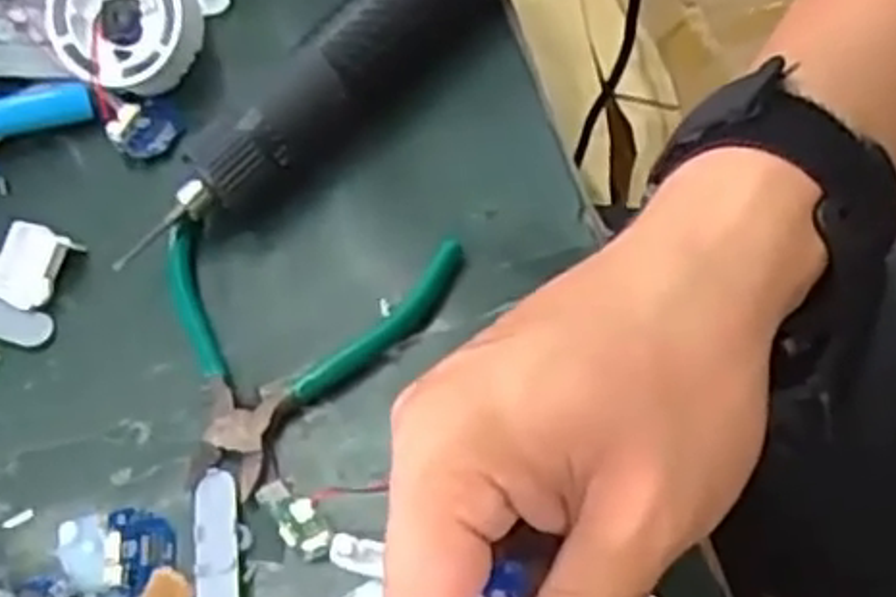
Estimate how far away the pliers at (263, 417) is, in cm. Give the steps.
Opposite edges: (167, 266), (462, 266)
Actual size parallel to the image plane ~ 10.6 cm
Apparent size = 462 - 167 = 295 px
Focal length ~ 1150 px
Distance = focal length * actual size / apparent size = 1150 * 10.6 / 295 = 41.3 cm
